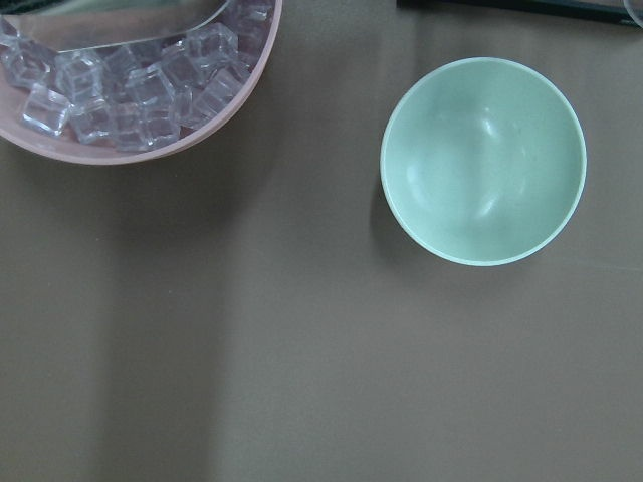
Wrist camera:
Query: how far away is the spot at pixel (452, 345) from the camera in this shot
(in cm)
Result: 36.1
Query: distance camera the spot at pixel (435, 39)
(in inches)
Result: 14.0
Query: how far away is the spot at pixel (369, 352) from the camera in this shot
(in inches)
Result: 14.1
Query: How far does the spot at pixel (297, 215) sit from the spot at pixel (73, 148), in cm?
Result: 15.5
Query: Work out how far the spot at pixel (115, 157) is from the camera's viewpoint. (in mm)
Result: 279
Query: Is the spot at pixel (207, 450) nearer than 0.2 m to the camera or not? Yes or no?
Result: No
